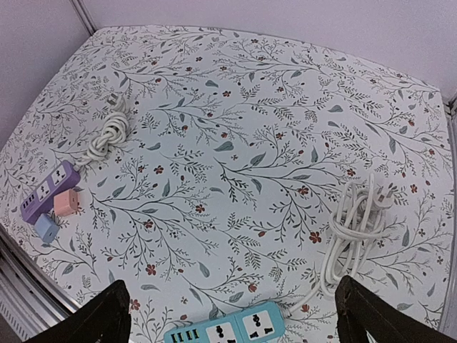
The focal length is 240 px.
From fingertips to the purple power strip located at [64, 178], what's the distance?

about 17 inches

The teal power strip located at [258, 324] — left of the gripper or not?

nope

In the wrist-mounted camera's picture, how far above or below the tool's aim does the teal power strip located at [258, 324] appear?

8 inches down

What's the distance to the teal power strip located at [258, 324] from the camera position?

about 10 inches

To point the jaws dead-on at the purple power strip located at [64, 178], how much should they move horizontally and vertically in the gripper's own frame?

12 inches left; 4 inches down

